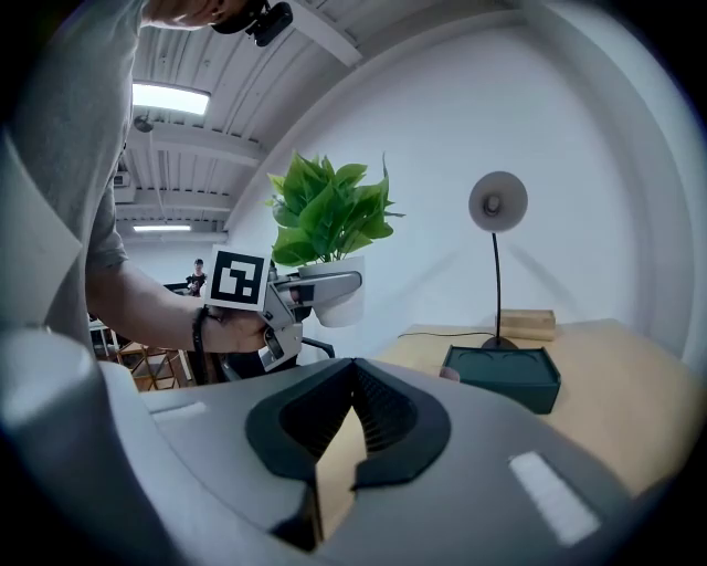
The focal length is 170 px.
How far does the spot at pixel column 322, row 153 lie from the point of view of this shot? Tell me briefly. Answer: It's about 116.2 cm away.
How far does the spot at pixel column 235, row 300 lie from the point of view of this shot? Tell me briefly. Answer: It's about 14.8 cm away.
How far does the spot at pixel column 477, row 285 lie from the point of view of this shot? Tell me briefly. Answer: It's about 63.5 cm away.
How far does the spot at pixel column 361, row 145 lie from the point of view of this shot? Tell me briefly. Answer: It's about 92.9 cm away.
How far does the spot at pixel column 222, row 169 lie from the point of view of this shot? Tell me briefly. Answer: It's about 195.1 cm away.
How far does the spot at pixel column 487, row 158 lie from the point of view of this shot? Tell me briefly. Answer: It's about 52.7 cm away.
What distance is the spot at pixel column 466, row 171 from the camera at? Tell me briefly. Answer: Depth: 60.1 cm.
